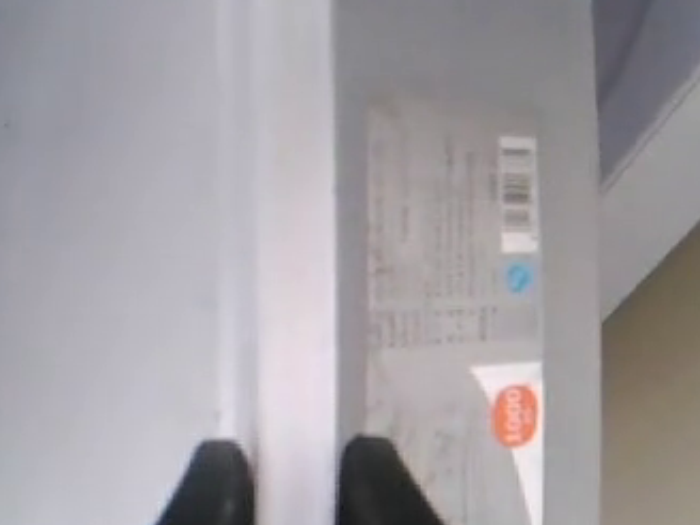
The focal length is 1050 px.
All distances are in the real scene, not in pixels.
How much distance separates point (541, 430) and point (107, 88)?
8.1 centimetres

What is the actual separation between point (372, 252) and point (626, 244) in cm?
10.7

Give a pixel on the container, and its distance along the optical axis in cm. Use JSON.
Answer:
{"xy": [124, 218], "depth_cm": 15.3}

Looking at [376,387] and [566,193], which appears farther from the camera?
[566,193]

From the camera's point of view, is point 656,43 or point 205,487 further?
point 656,43

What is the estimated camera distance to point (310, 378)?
12.2cm

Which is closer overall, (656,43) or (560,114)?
(560,114)

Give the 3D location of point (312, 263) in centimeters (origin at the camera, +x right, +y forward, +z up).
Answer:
(-0.4, 12.4, 0.0)

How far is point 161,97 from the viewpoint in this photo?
0.142m

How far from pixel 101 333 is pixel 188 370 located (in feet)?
0.105

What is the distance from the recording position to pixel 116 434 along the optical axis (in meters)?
0.157

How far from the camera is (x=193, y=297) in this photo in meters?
0.134

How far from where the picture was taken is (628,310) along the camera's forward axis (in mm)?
267

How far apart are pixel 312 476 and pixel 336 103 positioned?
0.045 meters

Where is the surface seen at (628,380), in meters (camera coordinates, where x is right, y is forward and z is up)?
(0.069, 0.266, -0.029)

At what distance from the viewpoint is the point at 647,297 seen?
0.261 metres

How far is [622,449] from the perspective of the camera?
0.268m

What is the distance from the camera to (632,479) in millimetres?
265
